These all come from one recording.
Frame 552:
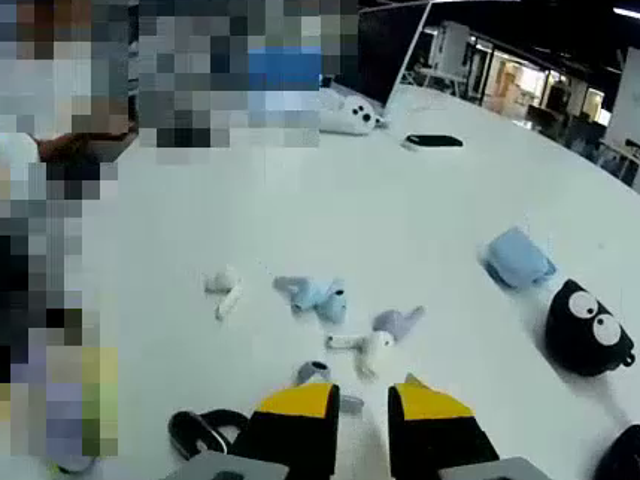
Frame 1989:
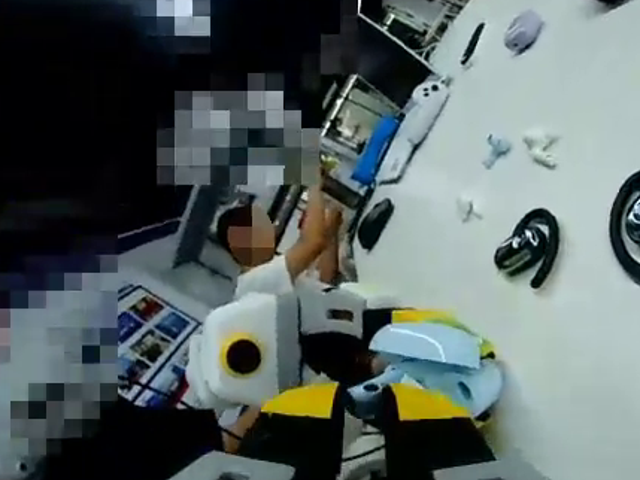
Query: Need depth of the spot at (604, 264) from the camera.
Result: 8.4 cm
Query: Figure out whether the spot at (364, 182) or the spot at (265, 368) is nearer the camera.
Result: the spot at (265, 368)
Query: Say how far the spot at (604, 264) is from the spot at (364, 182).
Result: 112.6 cm
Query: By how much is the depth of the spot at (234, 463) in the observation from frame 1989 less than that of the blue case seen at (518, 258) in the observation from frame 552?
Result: 14.6 cm
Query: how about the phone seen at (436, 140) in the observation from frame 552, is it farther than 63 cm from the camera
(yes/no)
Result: no
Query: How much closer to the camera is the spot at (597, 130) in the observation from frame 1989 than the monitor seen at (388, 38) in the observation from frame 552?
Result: 42.0 cm
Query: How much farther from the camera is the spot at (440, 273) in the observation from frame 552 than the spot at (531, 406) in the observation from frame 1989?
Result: 12.8 cm
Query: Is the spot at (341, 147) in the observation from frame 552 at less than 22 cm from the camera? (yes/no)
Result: no
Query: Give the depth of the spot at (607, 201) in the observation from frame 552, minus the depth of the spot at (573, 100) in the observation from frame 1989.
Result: 27.3 cm
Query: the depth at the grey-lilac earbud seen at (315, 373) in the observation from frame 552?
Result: 13.6 cm
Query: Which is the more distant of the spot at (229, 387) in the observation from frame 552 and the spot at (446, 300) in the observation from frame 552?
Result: the spot at (446, 300) in the observation from frame 552
